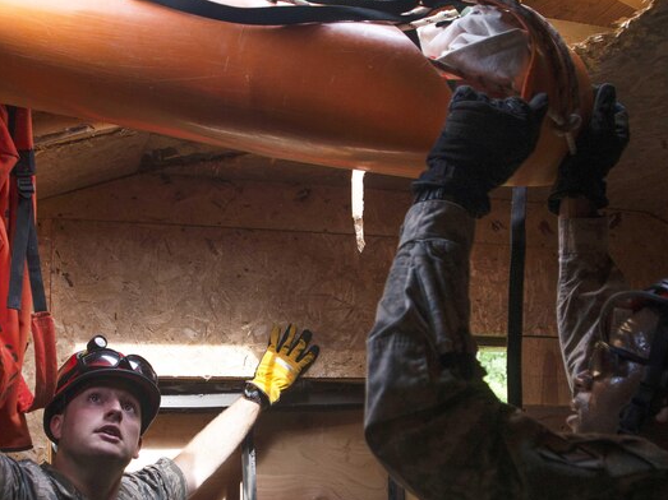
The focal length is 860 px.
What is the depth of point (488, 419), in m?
1.268
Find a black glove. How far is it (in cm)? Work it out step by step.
Position in the image: (480, 148)
Endpoints: (422, 200), (538, 95)
Span in pixels = √((538 - 422)² + (200 - 95)²) = 156 px
Actual span ≈ 25.3 cm
Depth = focal length · actual span / span in pixels = 860 · 25.3 / 156 = 139.5 cm
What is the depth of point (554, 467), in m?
1.230
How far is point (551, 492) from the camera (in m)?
1.223
